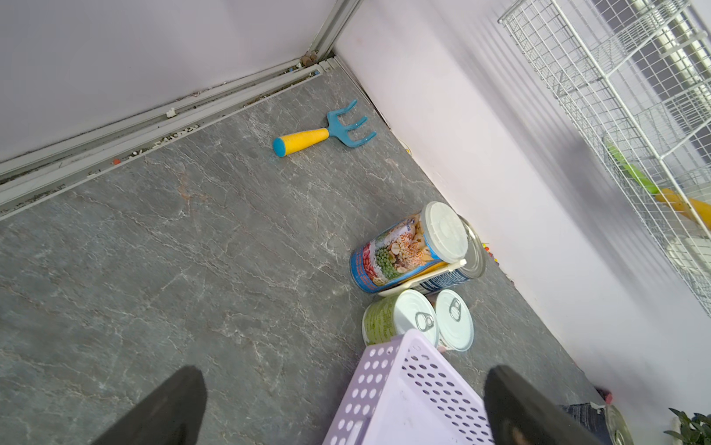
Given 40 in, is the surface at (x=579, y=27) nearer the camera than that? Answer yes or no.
yes
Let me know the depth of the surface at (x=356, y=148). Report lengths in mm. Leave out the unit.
526
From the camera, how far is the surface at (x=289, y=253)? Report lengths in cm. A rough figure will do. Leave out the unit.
36
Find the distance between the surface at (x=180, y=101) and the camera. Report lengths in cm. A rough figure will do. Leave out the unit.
40
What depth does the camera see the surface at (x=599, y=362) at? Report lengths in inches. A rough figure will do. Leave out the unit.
29
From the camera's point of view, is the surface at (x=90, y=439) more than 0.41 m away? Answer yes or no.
no
